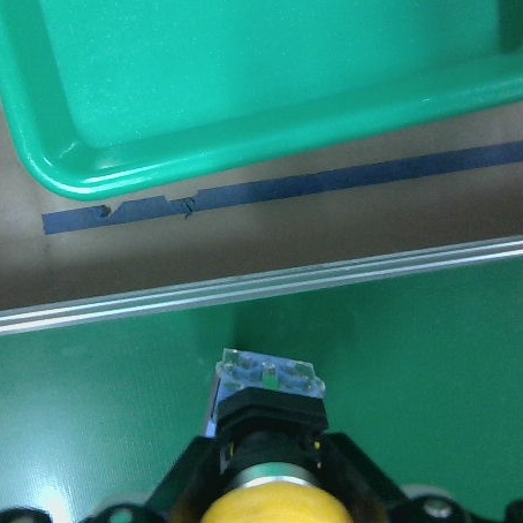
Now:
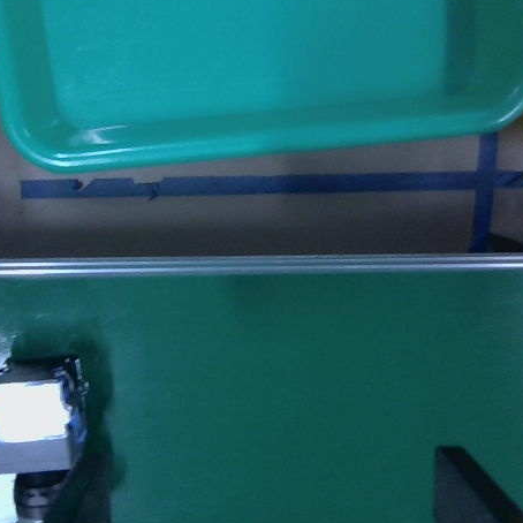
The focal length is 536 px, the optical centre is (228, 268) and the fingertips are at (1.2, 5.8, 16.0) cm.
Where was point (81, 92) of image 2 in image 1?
[99, 108]
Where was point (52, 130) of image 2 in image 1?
[73, 155]
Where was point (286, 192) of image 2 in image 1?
[334, 189]
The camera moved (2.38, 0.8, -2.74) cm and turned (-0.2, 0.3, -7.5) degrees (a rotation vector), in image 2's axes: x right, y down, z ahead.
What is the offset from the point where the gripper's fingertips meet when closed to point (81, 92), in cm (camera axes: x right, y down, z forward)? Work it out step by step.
In image 1: (99, 108)
Lens distortion: small
Corrected for the turn = (99, 108) rotated by (0.2, -0.3, 7.5) degrees = (118, 90)
Disparity in x = 118 − 81 = 37 px
Pixels from centre = 118 − 228 = -110 px
Depth = (focal length × move right − pixels from centre × move ahead) ÷ disparity = (536 × 2.38 − (-110) × (-2.74)) ÷ 37 = (1275.68 − 301.4) ÷ 37 = 974.28 ÷ 37 = 26.3 cm
Right of the camera = (x − centre x) × depth ÷ focal length = (81 − 228) × 26.3 ÷ 536 = -7.2 cm
Down from the camera = (y − centre y) × depth ÷ focal length = (92 − 268) × 26.3 ÷ 536 = -8.6 cm
From the fingertips = (right, down, depth) − fingertips = (-7.2, -8.6, 26.3) − (1.2, 5.8, 16.0) = (-8.4, -14.4, 10.3) cm
Between the fingers? no
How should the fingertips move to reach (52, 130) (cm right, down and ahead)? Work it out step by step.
In image 1: (73, 155)
Lens distortion: small
Corrected for the turn = (73, 155) rotated by (0.2, -0.3, 7.5) degrees = (86, 133)
Disparity in x = 86 − 52 = 34 px
Pixels from centre = 86 − 228 = -142 px
Depth = (focal length × move right − pixels from centre × move ahead) ÷ disparity = (536 × 2.38 − (-142) × (-2.74)) ÷ 34 = (1275.68 − 389.08) ÷ 34 = 886.6 ÷ 34 = 26.1 cm
Right of the camera = (x − centre x) × depth ÷ focal length = (52 − 228) × 26.1 ÷ 536 = -8.6 cm
Down from the camera = (y − centre y) × depth ÷ focal length = (130 − 268) × 26.1 ÷ 536 = -6.7 cm
From the fingertips = (right, down, depth) − fingertips = (-8.6, -6.7, 26.1) − (1.2, 5.8, 16.0) = (-9.8, -12.5, 10.1) cm
Between the fingers? no
